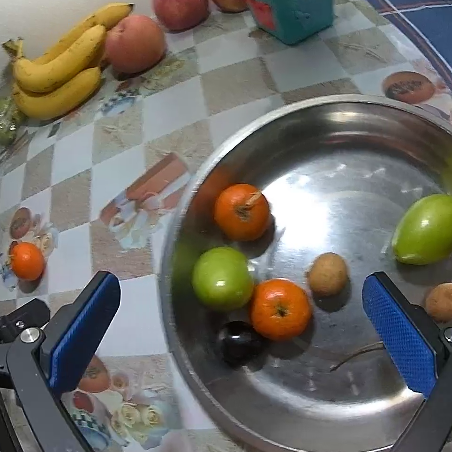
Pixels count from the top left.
If an object at the centre and the steel bowl at pixel (340, 166) were listed from left to right, would the steel bowl at pixel (340, 166) be listed after or before the centre object?
after
Would the horizontal pixel coordinate of the centre be larger than that of the steel bowl at pixel (340, 166)?
no
